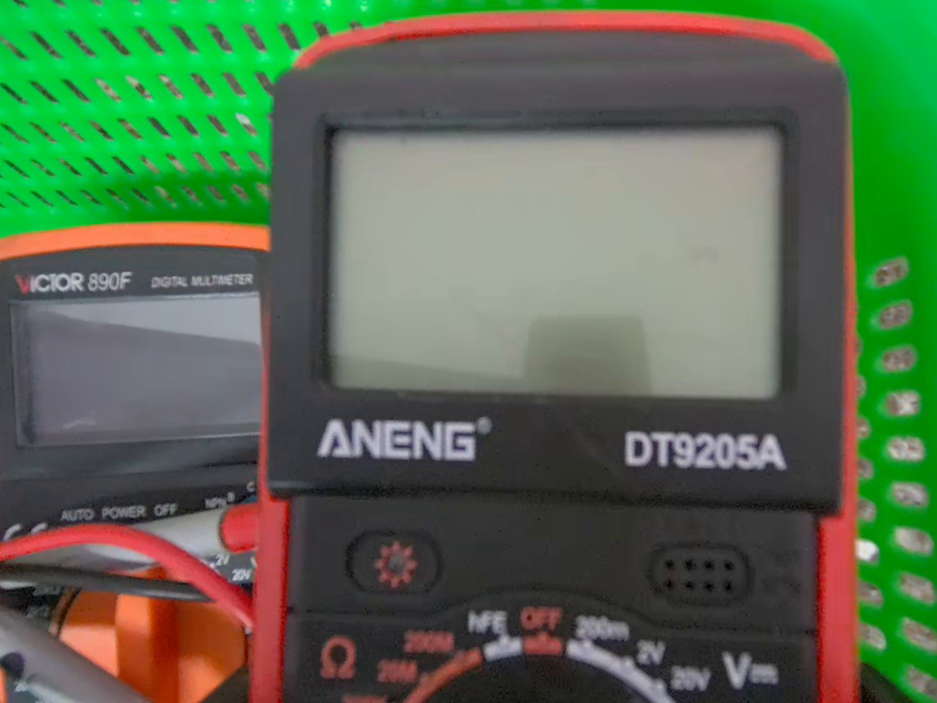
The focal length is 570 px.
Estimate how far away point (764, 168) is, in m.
0.074
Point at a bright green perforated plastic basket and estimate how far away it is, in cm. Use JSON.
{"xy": [20, 44], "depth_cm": 11.6}
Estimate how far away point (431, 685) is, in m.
0.068
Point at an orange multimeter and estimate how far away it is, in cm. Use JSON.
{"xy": [115, 363], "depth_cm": 13.1}
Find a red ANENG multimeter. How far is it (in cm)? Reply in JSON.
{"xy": [593, 402], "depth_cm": 7.1}
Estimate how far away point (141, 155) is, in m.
0.149
